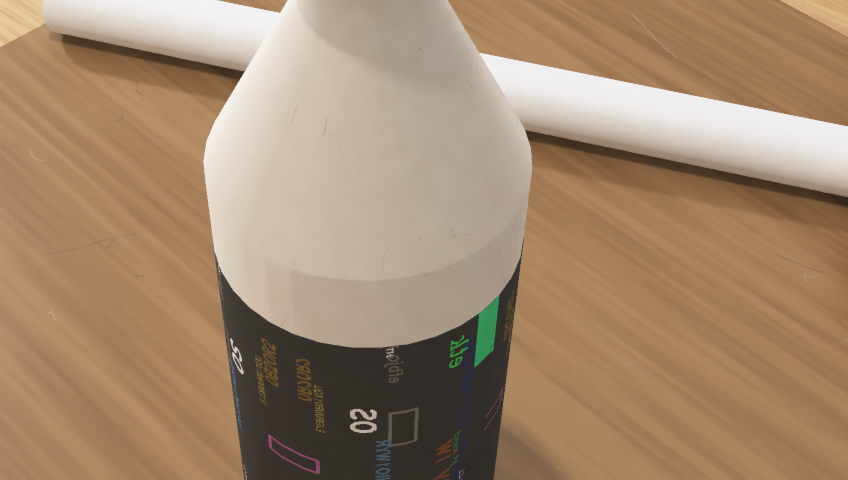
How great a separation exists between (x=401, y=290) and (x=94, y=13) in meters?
0.301

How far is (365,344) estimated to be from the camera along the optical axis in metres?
0.279

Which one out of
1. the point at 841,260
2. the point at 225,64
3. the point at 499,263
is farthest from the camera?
the point at 225,64

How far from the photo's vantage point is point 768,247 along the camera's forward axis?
0.479m

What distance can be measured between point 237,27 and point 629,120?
0.152 m

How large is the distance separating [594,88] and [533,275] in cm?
7.7

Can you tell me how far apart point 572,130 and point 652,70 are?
0.206ft

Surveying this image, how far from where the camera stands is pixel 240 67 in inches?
20.53

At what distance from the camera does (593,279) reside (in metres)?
0.466

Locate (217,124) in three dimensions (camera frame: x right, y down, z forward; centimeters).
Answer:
(-4.3, -2.4, 28.3)

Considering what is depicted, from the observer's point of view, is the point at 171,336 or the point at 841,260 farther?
the point at 841,260

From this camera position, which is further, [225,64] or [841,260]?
[225,64]

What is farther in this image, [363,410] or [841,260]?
[841,260]

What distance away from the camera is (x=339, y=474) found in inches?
12.47

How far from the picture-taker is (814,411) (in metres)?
0.432

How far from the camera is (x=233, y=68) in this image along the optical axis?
52.6 cm

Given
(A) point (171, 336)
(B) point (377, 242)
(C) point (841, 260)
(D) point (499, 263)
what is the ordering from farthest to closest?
(C) point (841, 260) > (A) point (171, 336) > (D) point (499, 263) > (B) point (377, 242)

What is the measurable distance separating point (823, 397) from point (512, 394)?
0.330ft

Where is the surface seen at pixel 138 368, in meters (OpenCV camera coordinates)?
(-0.092, 0.041, 0.435)

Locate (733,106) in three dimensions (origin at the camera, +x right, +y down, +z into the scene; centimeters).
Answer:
(11.3, -4.9, 49.1)

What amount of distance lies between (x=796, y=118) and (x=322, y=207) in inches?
10.99

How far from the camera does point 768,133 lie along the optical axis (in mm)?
483

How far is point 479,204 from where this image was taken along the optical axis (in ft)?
0.876
